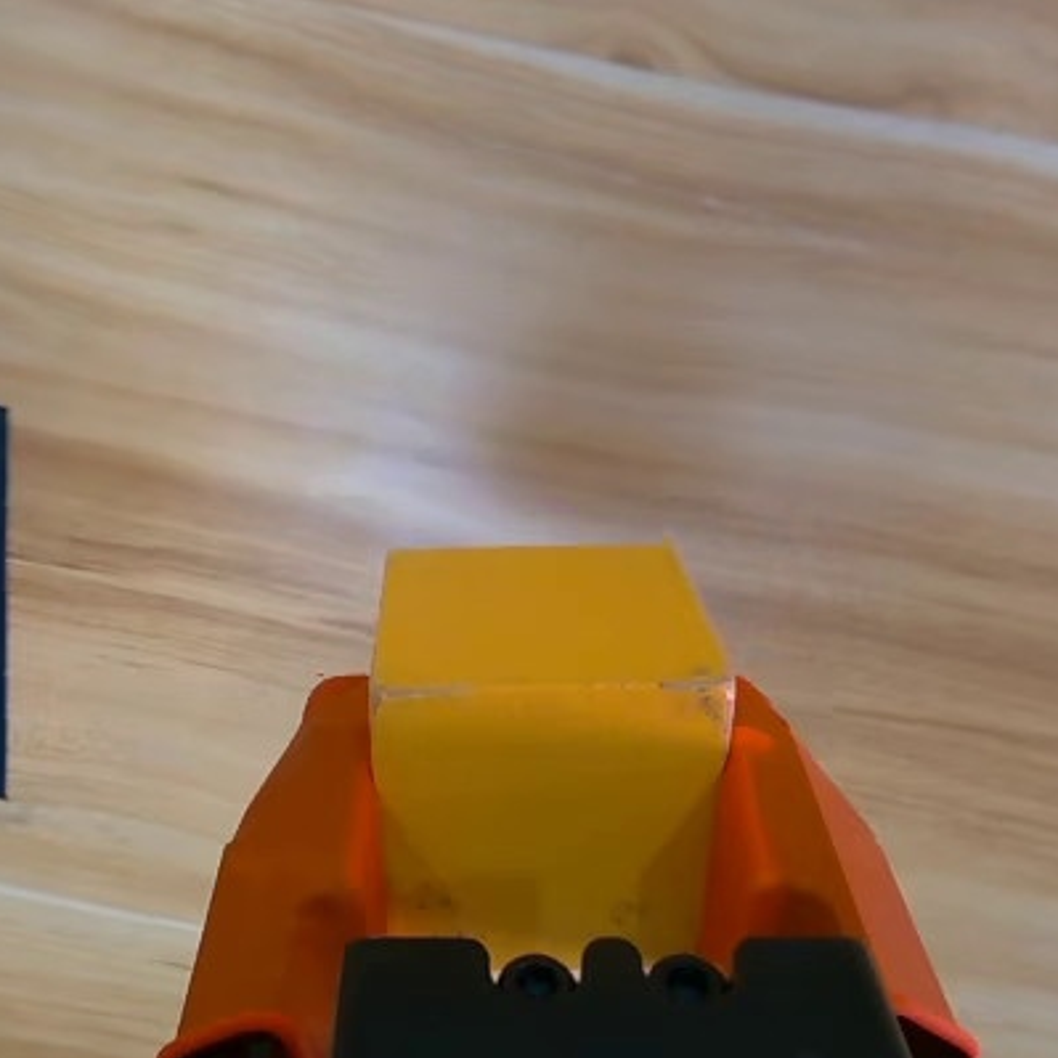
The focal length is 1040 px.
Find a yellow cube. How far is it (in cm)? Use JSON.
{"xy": [550, 685], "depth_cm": 11.4}
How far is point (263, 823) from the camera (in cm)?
11.2
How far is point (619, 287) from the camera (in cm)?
20.4
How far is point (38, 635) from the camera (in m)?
0.25
